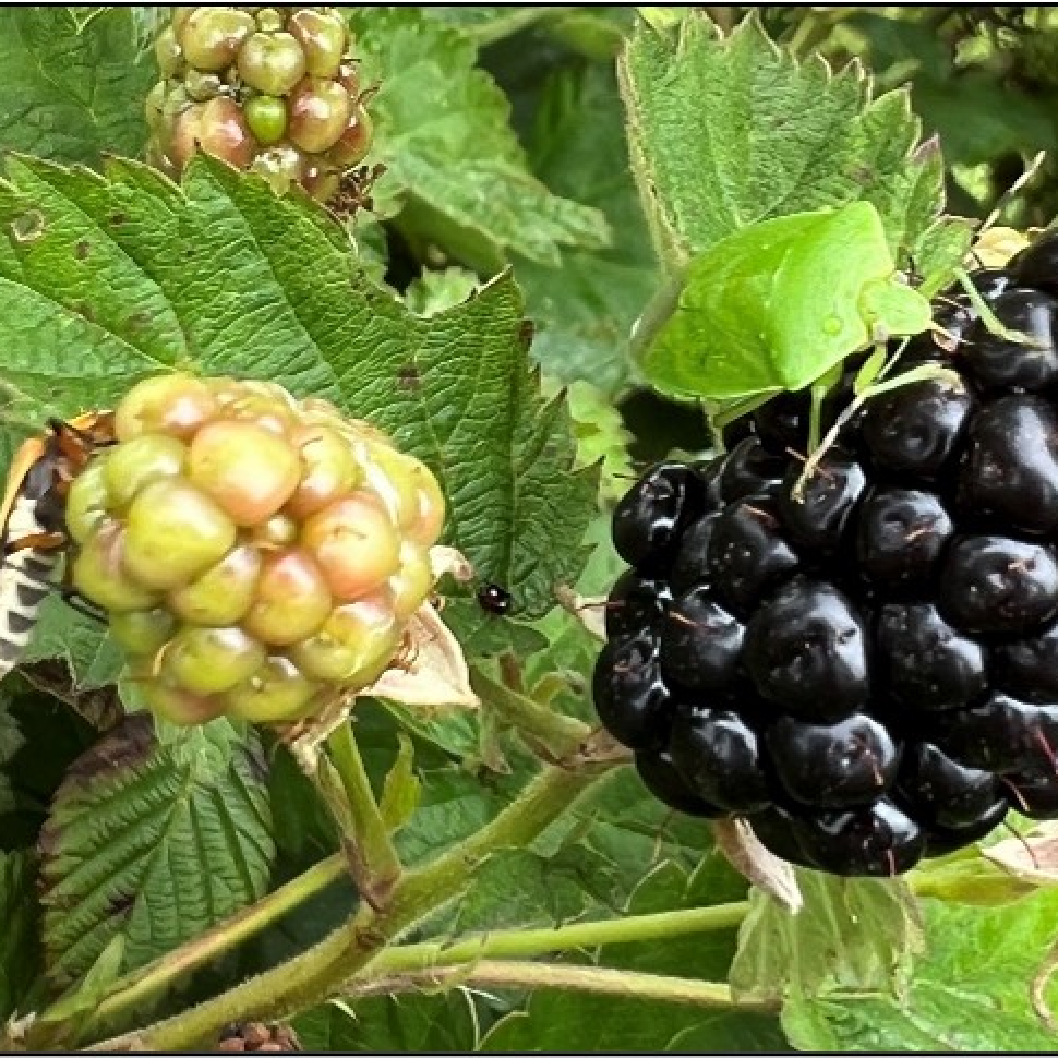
the ripe black blackberry at [987, 542] z-depth (inches): 4
the unripe green blackberry at [249, 548] camera range (inches): 3
the spot at pixel [232, 513] distance to camera (inches): 3
the spot at pixel [675, 616] range from camera (inches): 4
camera depth of the spot at pixel [31, 544] (inches): 4
the spot at pixel [162, 208] depth (from camera) (inches): 4
Euclidean the ripe black blackberry at [987, 542]–the unripe green blackberry at [249, 548] (inches): 1
the spot at pixel [162, 208] → the spot at pixel [232, 513] length (inches): 1
